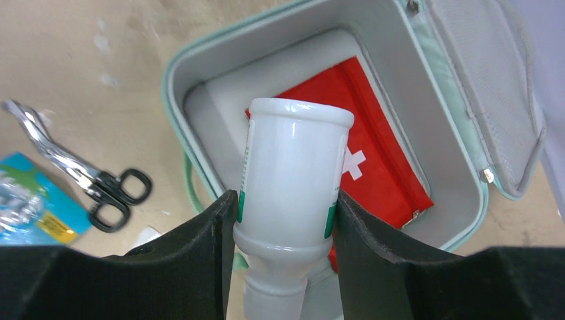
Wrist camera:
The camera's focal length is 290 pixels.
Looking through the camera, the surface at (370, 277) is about 74 millimetres away.
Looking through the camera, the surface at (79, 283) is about 38 millimetres away.
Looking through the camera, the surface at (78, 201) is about 265 millimetres away.
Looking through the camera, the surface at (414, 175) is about 319 millimetres away.
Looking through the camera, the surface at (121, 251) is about 273 millimetres away.
